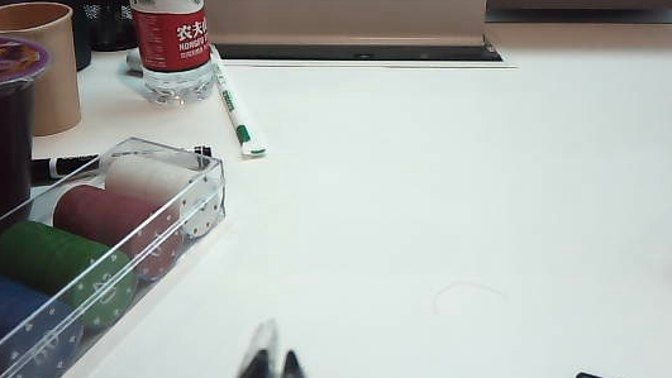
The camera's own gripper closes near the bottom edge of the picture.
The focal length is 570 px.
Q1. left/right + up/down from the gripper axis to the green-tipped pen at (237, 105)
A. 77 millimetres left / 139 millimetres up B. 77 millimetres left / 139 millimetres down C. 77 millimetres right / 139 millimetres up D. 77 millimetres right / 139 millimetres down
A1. B.

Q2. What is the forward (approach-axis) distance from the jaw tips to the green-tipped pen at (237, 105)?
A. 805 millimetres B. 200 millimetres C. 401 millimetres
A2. C.

